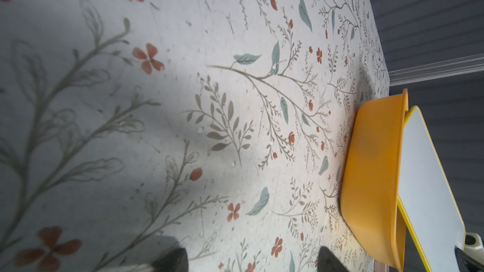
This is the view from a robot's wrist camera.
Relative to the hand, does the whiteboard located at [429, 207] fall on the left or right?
right

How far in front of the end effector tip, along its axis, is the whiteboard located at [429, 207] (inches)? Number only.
6.8

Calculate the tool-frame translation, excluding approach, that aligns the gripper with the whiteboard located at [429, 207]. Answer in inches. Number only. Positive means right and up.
[11.7, -5.0]

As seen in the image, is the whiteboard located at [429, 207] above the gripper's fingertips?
yes

